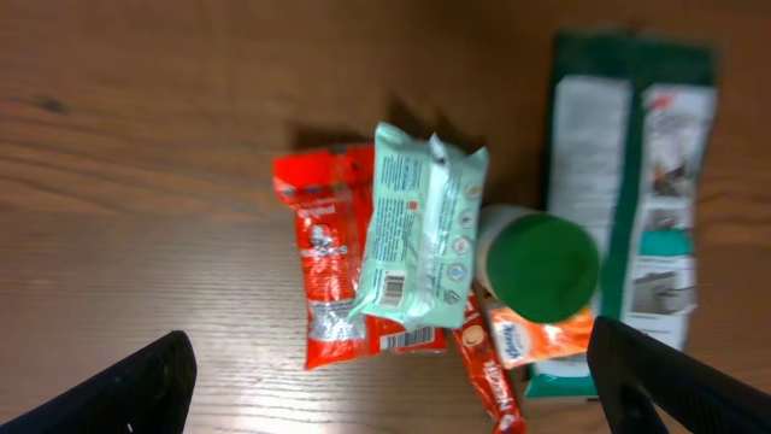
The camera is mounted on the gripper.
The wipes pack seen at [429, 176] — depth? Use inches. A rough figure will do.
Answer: 10
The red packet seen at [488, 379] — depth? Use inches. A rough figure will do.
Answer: 13
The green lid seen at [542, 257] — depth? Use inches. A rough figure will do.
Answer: 9
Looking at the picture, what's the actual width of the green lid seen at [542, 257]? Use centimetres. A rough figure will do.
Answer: 7
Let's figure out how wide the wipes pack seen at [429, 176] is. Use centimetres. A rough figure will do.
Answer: 7
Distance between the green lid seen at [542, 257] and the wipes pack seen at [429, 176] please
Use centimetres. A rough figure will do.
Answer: 9
